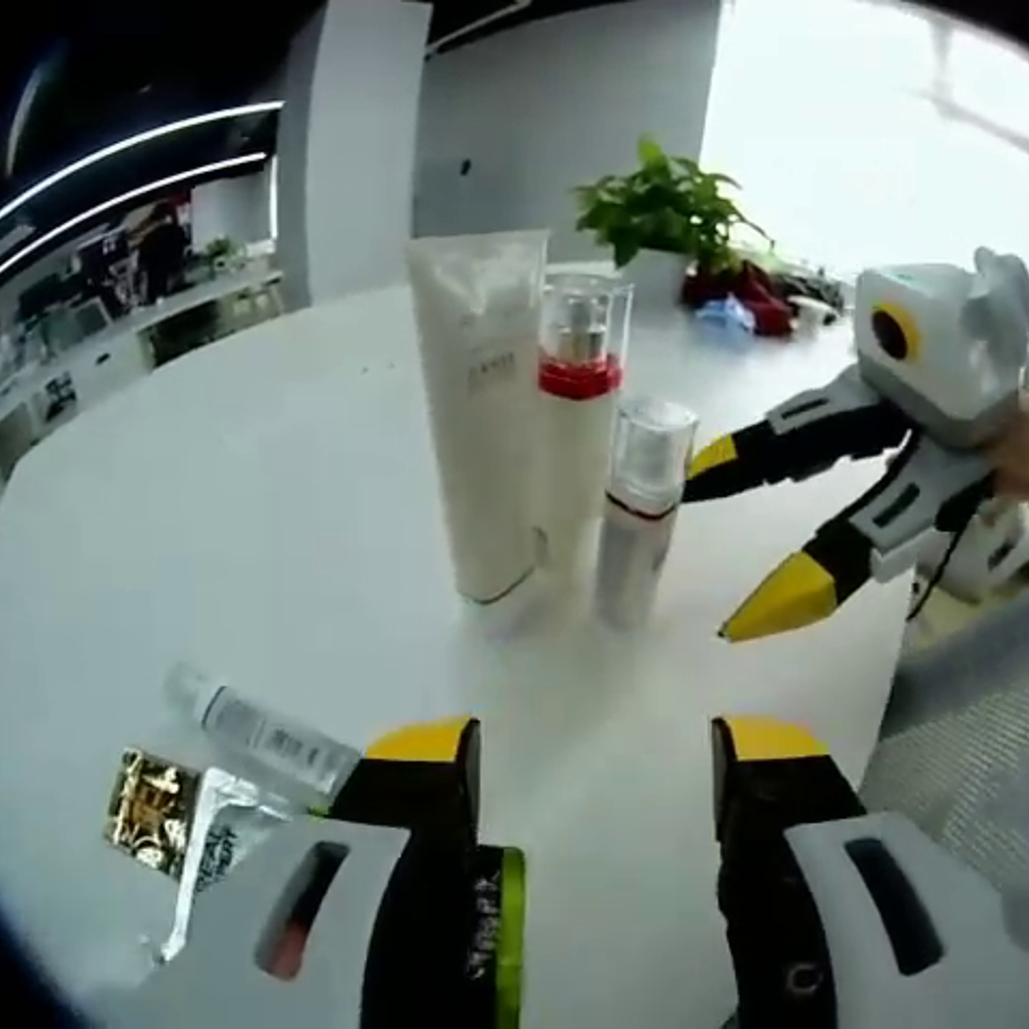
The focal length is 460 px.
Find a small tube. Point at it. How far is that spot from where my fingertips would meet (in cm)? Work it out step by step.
Where the fingertips would meet: pixel (574, 704), depth ≈ 12.4 cm
Small tube: pixel (654, 429), depth ≈ 17.2 cm
Ahead = object depth - fingertip depth = 17.2 - 12.4 = 4.8 cm
Right of the fingertips ≈ 3.0 cm
Down from the fingertips ≈ -8.9 cm
Total distance = √(ahead² + right² + down²) = √(4.8² + 3.0² + (-8.9)²) = 10.5 cm
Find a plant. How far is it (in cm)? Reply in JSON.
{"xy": [669, 204], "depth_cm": 73.2}
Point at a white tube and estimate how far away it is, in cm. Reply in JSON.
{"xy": [479, 284], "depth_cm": 12.5}
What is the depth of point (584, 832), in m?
0.159
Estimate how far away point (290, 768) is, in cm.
13.7
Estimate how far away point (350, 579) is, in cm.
25.0
